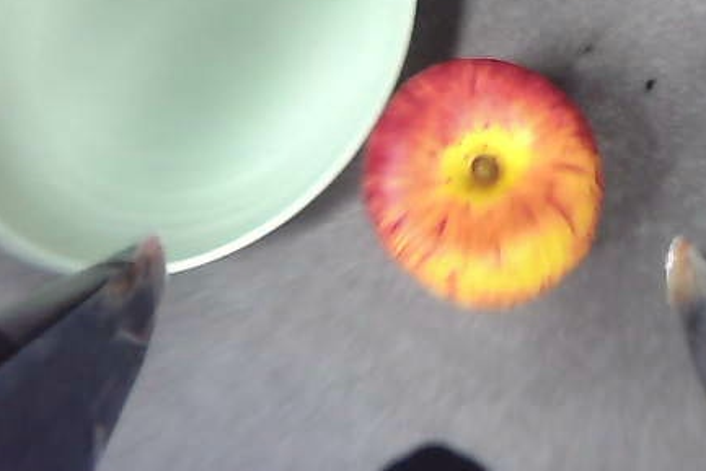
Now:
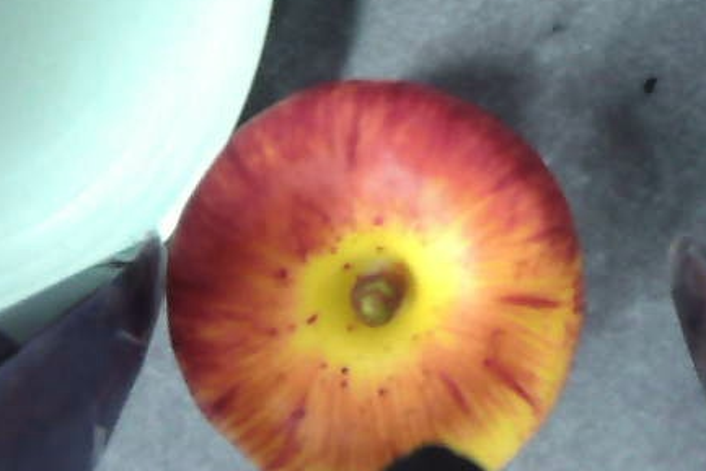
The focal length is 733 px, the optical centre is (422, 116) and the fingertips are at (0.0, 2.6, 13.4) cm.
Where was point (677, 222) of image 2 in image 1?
[668, 171]
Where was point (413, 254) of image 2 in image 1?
[505, 145]
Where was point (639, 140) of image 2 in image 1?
[643, 119]
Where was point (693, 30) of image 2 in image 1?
[677, 49]
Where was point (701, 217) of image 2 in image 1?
[684, 168]
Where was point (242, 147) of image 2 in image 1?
[411, 87]
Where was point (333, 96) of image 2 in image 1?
[460, 62]
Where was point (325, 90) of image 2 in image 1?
[455, 60]
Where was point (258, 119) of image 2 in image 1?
[418, 75]
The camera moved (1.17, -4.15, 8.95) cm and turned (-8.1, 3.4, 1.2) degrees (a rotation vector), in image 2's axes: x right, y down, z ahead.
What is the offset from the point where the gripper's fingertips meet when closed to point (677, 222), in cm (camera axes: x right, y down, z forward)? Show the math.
Match in image 1: (668, 171)
Lens distortion: small
Corrected for the turn = (668, 171) rotated by (8.1, -3.4, -1.2) degrees = (620, 62)
Disparity in y = 62 − 222 = -160 px
Pixels from centre = 62 − 116 = -54 px
Depth = (focal length × move down − pixels from centre × move ahead) / disparity = (733 × (-4.15) − (-54) × 8.95) / (-160) = (-3041.95 − (-483.3)) / (-160) = -2558.65 / (-160) = 16.0 cm
Right of the camera = (x − centre x) × depth / focal length = (677 − 422) × 16.0 / 733 = 5.6 cm
Down from the camera = (y − centre y) × depth / focal length = (222 − 116) × 16.0 / 733 = 2.3 cm
From the fingertips = (right, down, depth) − fingertips = (5.6, 2.3, 16.0) − (0.0, 2.6, 13.4) = (5.6, -0.3, 2.6) cm
Between the fingers? no
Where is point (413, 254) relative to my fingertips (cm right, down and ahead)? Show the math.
Match in image 1: (505, 145)
Lens distortion: small
Corrected for the turn = (505, 145) rotated by (8.1, -3.4, -1.2) degrees = (461, 40)
Disparity in y = 40 − 254 = -214 px
Pixels from centre = 40 − 116 = -76 px
Depth = (focal length × move down − pixels from centre × move ahead) / disparity = (733 × (-4.15) − (-76) × 8.95) / (-214) = (-3041.95 − (-680.2)) / (-214) = -2361.75 / (-214) = 11.0 cm
Right of the camera = (x − centre x) × depth / focal length = (413 − 422) × 11.0 / 733 = -0.1 cm
Down from the camera = (y − centre y) × depth / focal length = (254 − 116) × 11.0 / 733 = 2.1 cm
From the fingertips = (right, down, depth) − fingertips = (-0.1, 2.1, 11.0) − (0.0, 2.6, 13.4) = (-0.1, -0.5, -2.4) cm
Between the fingers? maybe
